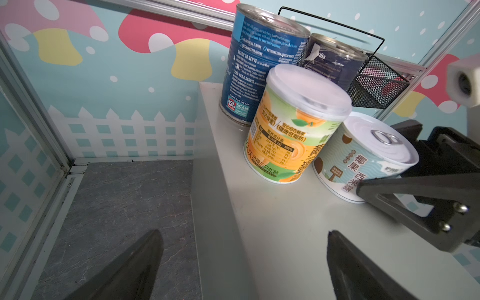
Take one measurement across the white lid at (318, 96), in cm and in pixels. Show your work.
Real span ~ 7.0 cm
Opposite edges: (270, 70), (349, 114)
Apparent span = sqrt((349 - 270)**2 + (114 - 70)**2) = 90 px
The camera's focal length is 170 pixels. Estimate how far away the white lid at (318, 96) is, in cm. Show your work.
Depth = focal length * real span / apparent span = 170 * 7.0 / 90 = 13.2 cm
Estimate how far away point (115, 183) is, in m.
0.480
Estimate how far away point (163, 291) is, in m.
0.353
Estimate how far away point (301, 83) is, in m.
0.134
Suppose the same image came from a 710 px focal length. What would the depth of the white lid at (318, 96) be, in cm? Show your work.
Depth = focal length * real span / apparent span = 710 * 7.0 / 90 = 55.2 cm
